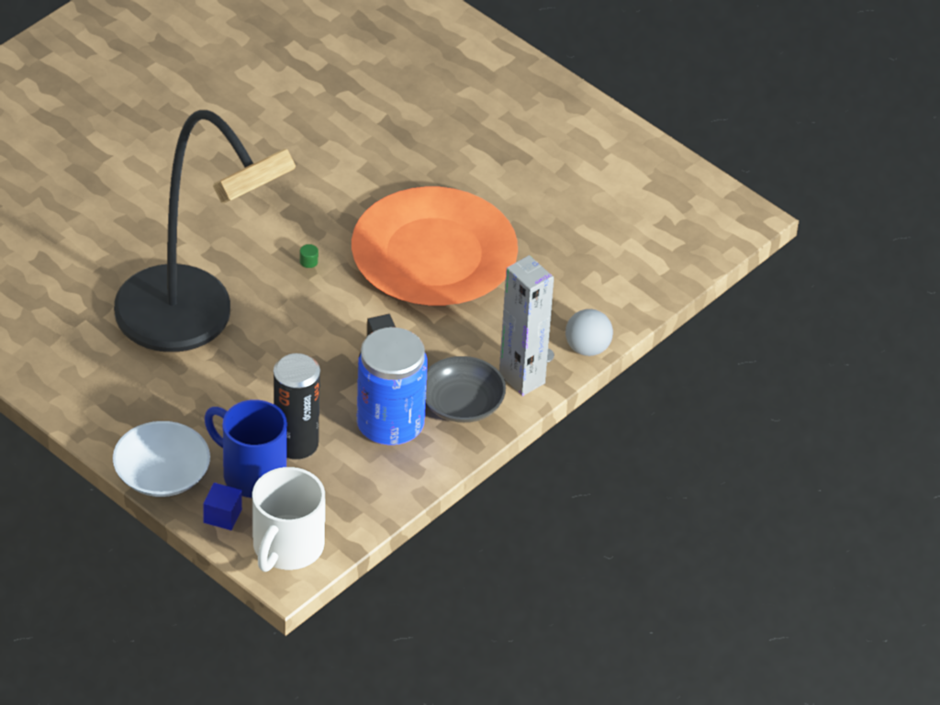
Question: I want the one farther from the camera, the ball at pixel (588, 332) or the spot at pixel (551, 14).
Answer: It would be the spot at pixel (551, 14).

Question: Is the block at pixel (222, 506) more than 2.1 meters from where the picture was taken? Yes or no?
Answer: Yes

Question: how far the ball at pixel (588, 332) from the box at pixel (526, 325)
Answer: Looks like 0.12 meters.

Question: Estimate the true distance between the spot at pixel (285, 498) and the bowl at pixel (162, 458).
Answer: I'd say 0.17 meters.

Question: In three-dimensional space, how far apart are the block at pixel (222, 506) and the spot at pixel (229, 437)?
Answer: I get 0.08 meters.

Question: Where along the depth axis is the box at pixel (526, 325), counting from the camera?
Answer: I'd estimate 4.30 meters.

